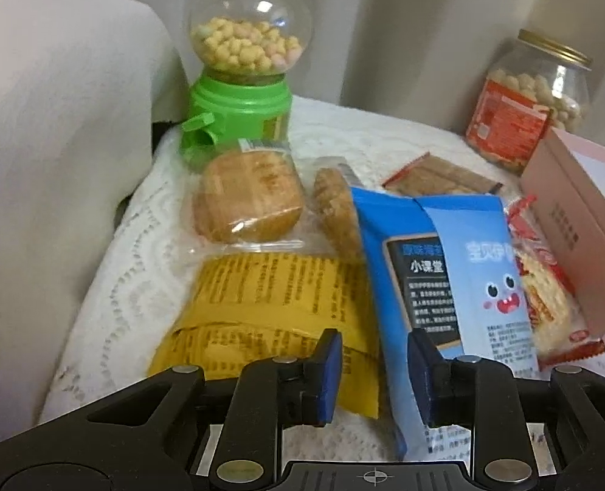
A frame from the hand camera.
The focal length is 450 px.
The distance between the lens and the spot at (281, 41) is 10.8 inches.
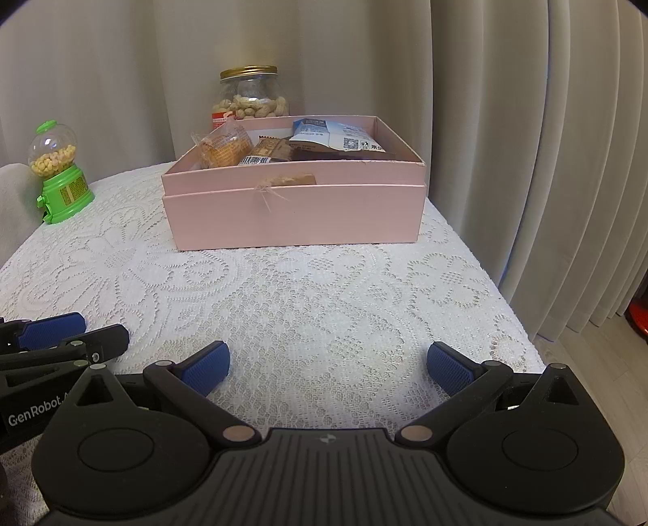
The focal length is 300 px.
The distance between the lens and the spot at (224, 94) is 15.0 inches.
